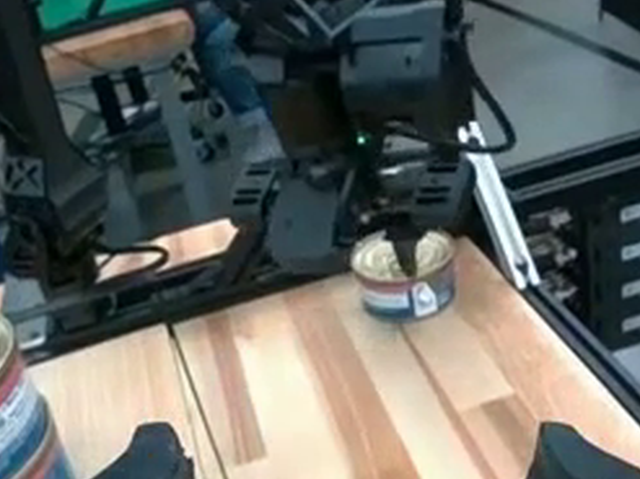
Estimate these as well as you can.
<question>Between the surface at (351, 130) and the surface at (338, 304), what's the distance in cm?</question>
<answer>Straight line: 21.3 centimeters.</answer>
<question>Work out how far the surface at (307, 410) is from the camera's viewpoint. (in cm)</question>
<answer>That's 60.8 centimeters.</answer>
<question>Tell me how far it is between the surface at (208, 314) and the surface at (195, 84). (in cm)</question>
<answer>It comes to 176.1 centimeters.</answer>
